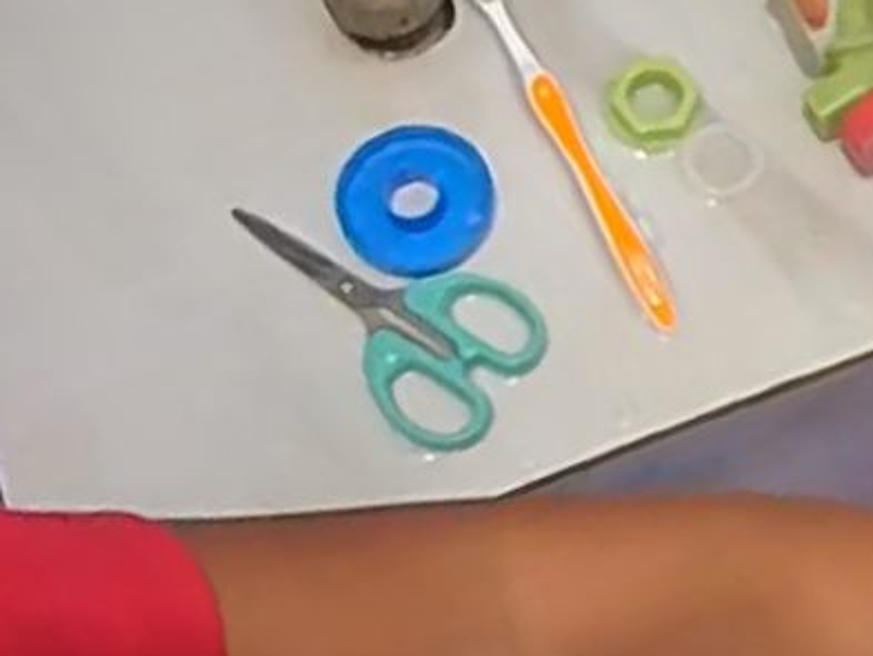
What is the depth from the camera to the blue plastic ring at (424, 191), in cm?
55.4
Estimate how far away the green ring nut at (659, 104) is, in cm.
56.0
